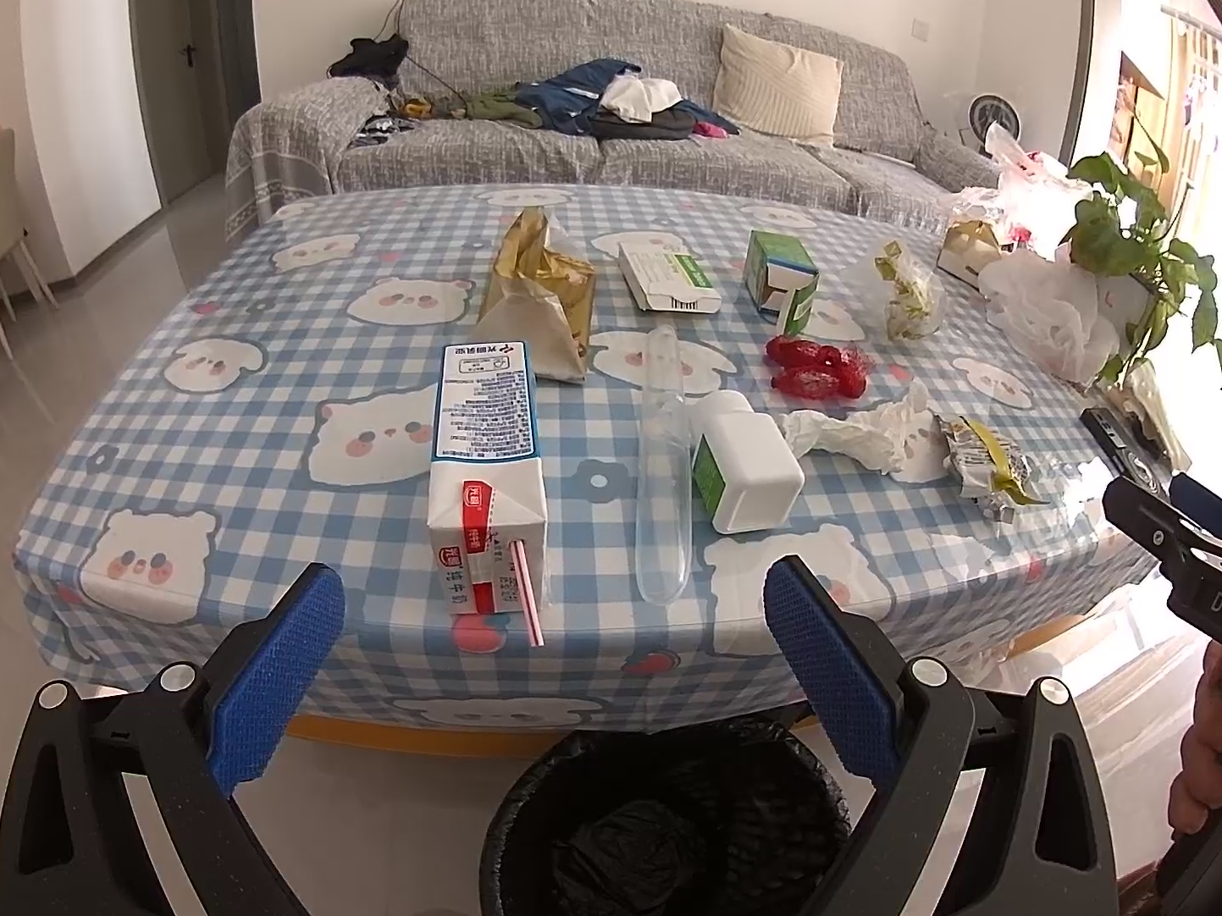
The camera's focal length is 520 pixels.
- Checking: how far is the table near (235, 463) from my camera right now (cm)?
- 26.8 cm
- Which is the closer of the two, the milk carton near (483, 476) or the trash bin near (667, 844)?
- the milk carton
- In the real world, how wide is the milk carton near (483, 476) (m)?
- 0.041 m
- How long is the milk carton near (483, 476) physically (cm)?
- 12.3 cm
